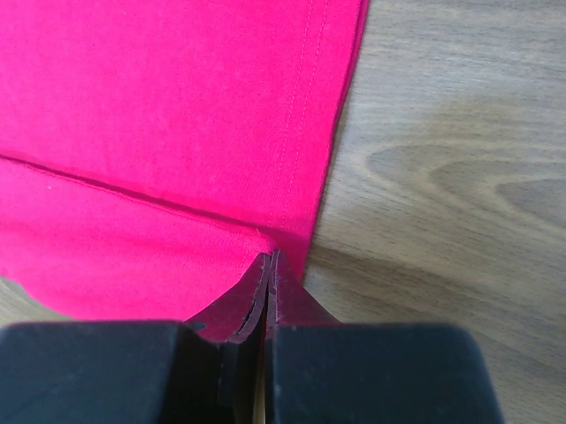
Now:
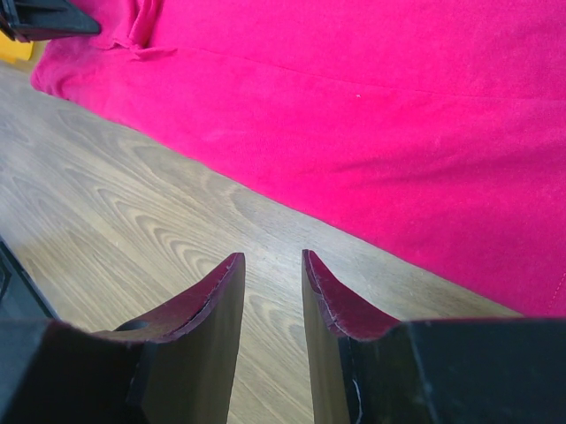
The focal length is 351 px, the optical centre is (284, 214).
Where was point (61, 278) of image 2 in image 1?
out of view
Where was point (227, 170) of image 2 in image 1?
out of view
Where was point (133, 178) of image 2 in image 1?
out of view
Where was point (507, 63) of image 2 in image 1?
[164, 148]
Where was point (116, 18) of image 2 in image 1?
out of view
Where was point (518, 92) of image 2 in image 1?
[177, 178]
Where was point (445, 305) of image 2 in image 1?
hidden
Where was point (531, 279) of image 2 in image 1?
hidden
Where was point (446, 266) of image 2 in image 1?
hidden
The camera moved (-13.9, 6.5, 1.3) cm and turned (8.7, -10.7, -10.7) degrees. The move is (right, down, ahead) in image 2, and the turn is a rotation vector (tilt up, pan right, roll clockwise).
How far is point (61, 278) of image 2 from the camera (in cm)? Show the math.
In image 1: out of view, so can't triangulate
Estimated depth ≈ 45.9 cm
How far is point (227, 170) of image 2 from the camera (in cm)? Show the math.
In image 1: out of view, so can't triangulate
Estimated depth ≈ 27.7 cm
